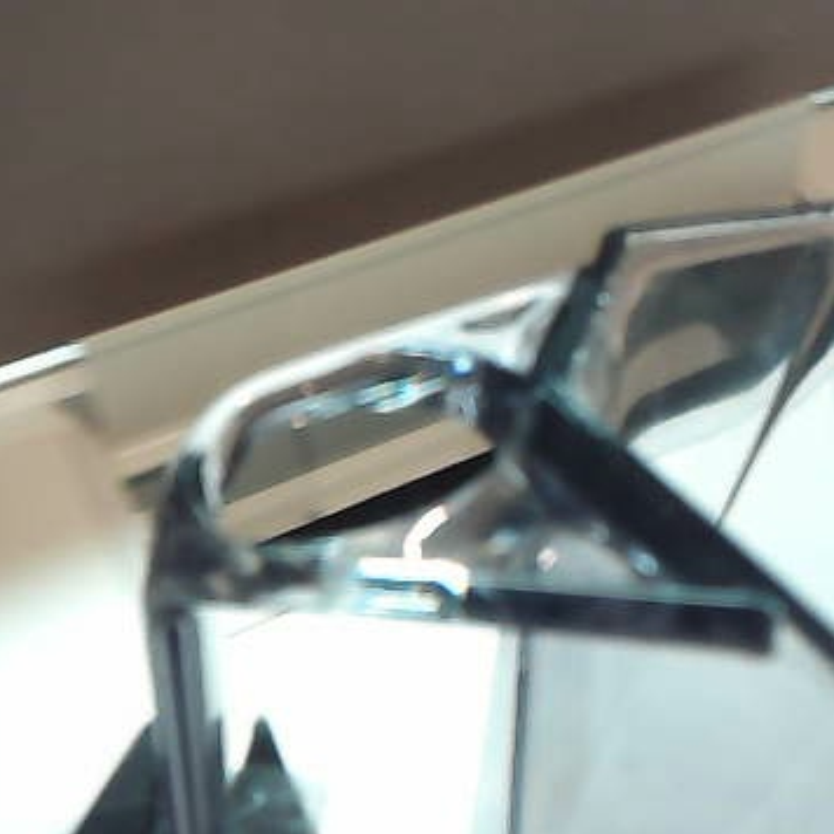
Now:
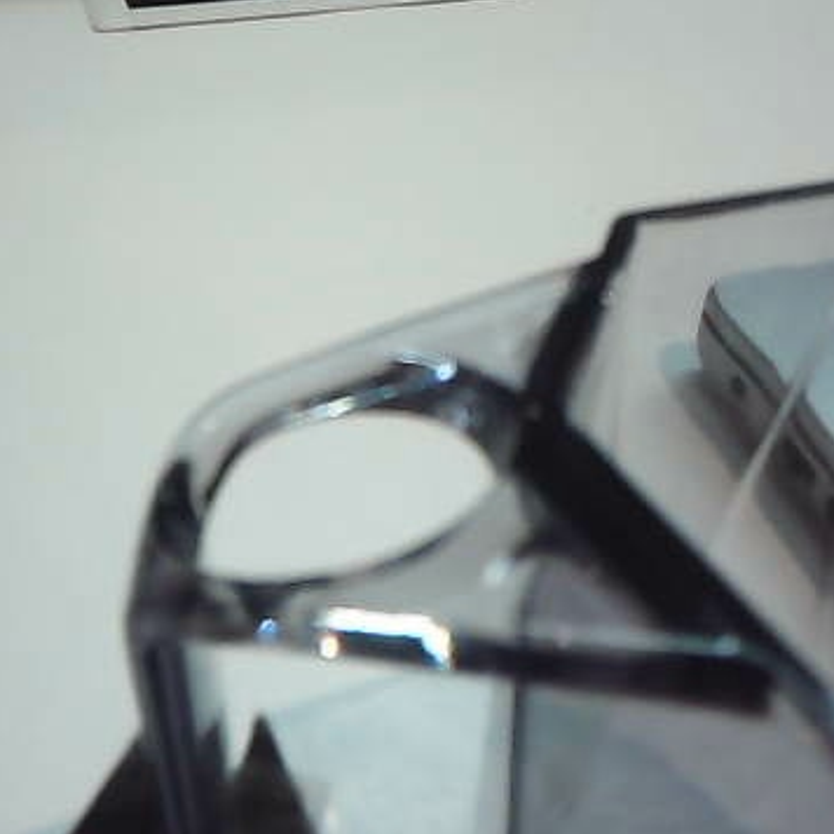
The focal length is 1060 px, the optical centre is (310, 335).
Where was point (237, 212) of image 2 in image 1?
out of view
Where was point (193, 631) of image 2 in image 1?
moved
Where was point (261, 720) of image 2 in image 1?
moved
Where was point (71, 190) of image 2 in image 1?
out of view
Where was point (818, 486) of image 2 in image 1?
out of view
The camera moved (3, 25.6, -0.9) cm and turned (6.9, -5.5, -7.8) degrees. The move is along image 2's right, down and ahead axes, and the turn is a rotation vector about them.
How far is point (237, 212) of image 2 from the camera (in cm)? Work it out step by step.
In image 1: out of view, so can't triangulate
Depth by eye ≈ 28.3 cm
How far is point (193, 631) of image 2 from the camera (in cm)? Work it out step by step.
In image 1: it moved, so can't triangulate
Depth by eye ≈ 17.9 cm
